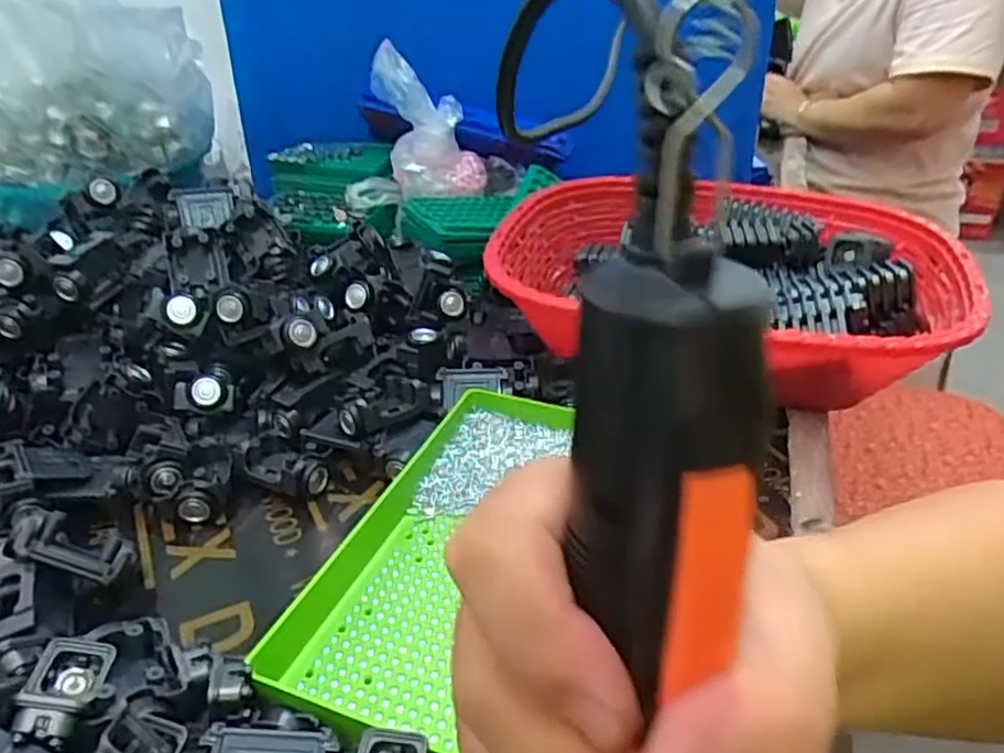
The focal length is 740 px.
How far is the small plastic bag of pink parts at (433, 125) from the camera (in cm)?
77.3
